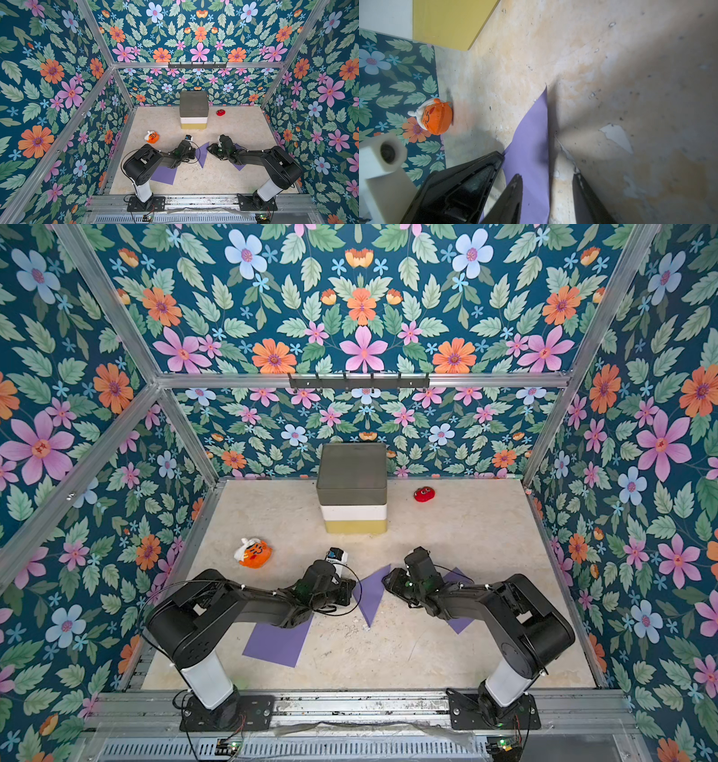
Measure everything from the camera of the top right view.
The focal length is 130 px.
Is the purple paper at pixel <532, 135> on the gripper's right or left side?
left
